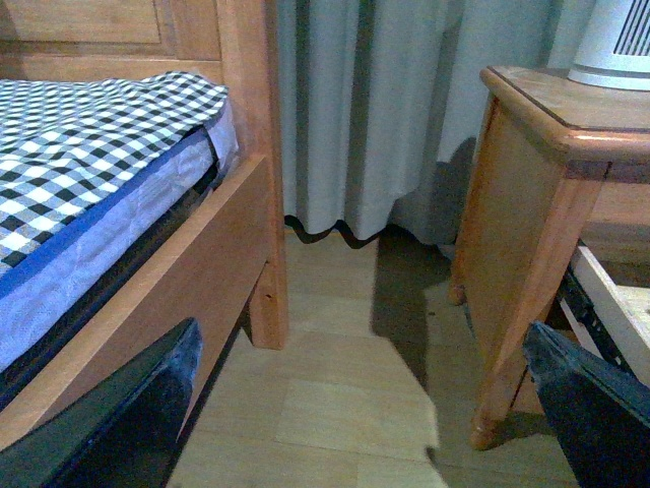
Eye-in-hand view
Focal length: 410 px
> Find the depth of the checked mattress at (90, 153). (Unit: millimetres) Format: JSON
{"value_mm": 296}
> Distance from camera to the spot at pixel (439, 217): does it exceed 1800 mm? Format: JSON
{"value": false}
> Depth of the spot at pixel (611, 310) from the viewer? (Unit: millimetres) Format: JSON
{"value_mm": 340}
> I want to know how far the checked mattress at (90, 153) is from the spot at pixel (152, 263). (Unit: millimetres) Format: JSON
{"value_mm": 94}
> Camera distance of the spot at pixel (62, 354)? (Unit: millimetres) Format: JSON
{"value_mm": 246}
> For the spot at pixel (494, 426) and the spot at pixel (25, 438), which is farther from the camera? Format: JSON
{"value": "spot at pixel (494, 426)"}
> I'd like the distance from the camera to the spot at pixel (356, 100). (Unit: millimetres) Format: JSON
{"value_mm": 910}
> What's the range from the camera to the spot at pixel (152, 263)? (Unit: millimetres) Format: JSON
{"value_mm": 327}
